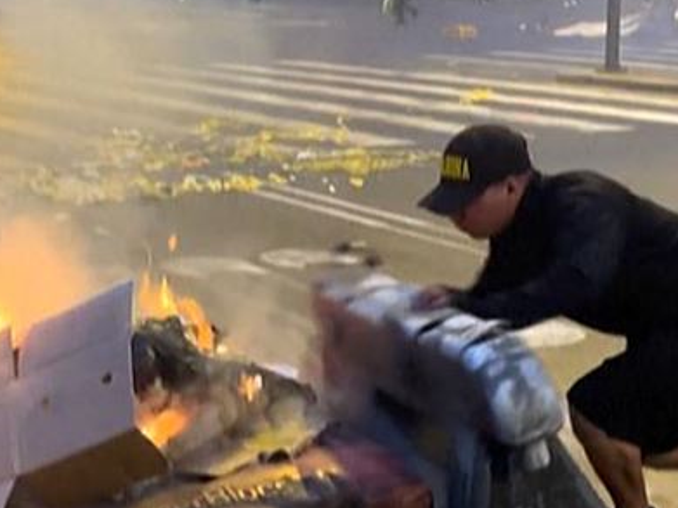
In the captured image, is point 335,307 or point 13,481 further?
point 335,307

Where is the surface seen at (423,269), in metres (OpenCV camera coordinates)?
(0.37, 0.07, 7.45)

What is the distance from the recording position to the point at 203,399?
150 inches

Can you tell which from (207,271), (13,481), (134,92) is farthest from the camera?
(134,92)

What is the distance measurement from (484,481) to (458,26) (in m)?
21.5

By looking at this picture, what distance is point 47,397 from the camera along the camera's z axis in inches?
129

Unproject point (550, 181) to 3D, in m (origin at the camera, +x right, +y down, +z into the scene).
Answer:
(0.47, -0.16, 3.76)

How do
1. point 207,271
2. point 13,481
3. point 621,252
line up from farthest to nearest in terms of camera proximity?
point 207,271, point 621,252, point 13,481

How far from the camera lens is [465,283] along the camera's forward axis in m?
7.17

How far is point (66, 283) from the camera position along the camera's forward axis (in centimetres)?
701

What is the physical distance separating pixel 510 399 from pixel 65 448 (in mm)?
871

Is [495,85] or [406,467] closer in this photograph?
[406,467]

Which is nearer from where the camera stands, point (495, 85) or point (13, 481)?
point (13, 481)

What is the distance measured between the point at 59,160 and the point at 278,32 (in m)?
13.8

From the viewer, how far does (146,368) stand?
12.6 ft

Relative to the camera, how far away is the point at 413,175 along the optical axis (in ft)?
34.2

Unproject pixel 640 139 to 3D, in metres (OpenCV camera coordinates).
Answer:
(2.14, -0.81, 12.15)

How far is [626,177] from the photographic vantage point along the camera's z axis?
10.3 metres

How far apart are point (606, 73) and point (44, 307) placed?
37.2ft

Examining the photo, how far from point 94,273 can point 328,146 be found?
4.64 meters

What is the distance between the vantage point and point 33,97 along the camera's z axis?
14.7m

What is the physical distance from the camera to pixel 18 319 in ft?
20.3

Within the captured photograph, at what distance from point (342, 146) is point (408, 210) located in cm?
272
